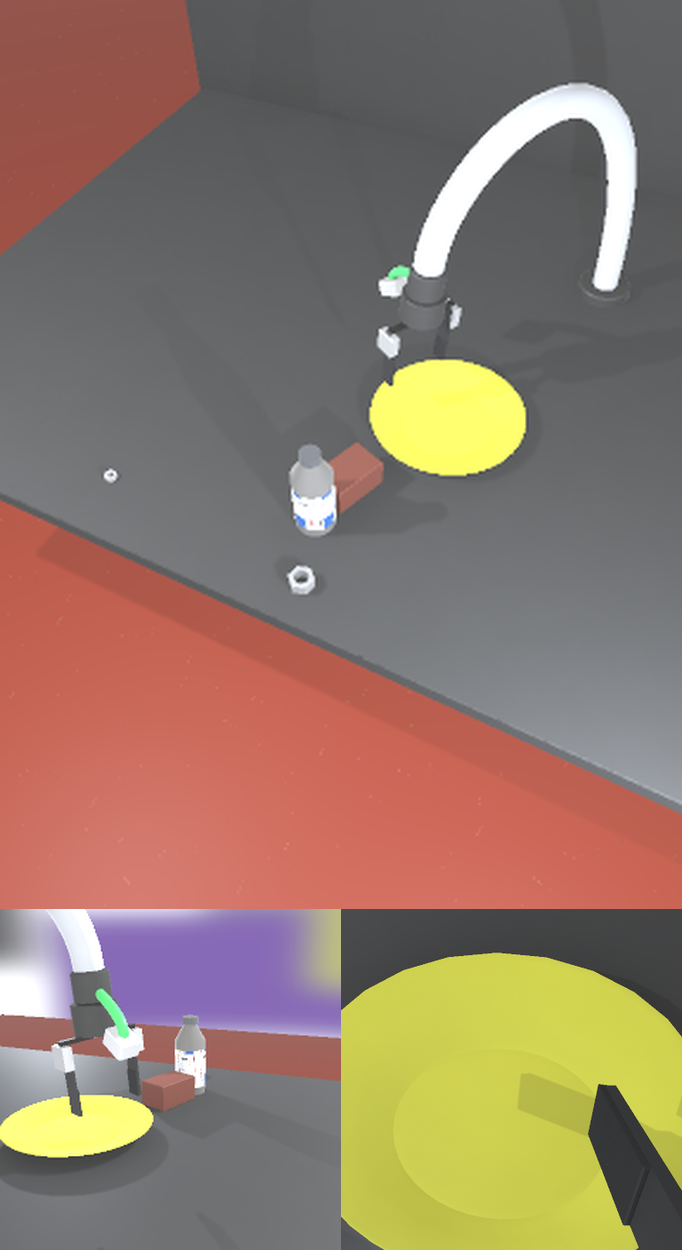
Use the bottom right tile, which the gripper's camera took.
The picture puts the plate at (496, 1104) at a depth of 19 centimeters.
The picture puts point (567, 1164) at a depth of 21 centimeters.
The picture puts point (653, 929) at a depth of 15 centimeters.
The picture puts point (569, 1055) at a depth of 17 centimeters.
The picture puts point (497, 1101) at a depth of 19 centimeters.
